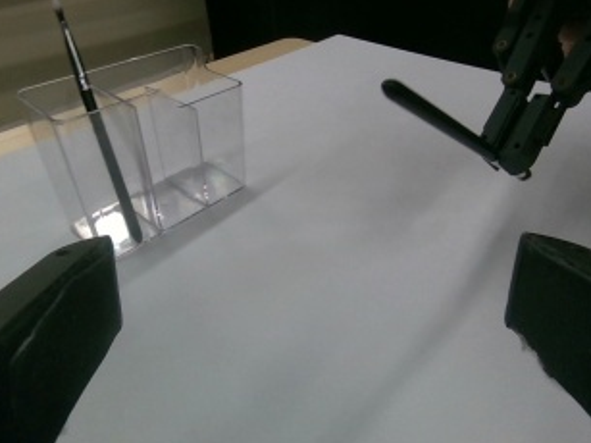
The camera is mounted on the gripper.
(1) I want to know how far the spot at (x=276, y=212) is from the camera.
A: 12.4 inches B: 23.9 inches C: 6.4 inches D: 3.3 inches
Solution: A
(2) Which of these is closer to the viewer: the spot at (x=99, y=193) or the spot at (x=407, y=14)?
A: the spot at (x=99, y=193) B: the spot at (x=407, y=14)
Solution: A
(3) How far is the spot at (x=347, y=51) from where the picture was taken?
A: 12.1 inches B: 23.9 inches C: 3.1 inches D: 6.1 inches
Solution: B
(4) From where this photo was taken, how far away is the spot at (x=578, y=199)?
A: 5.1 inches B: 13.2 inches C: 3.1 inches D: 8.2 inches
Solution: B
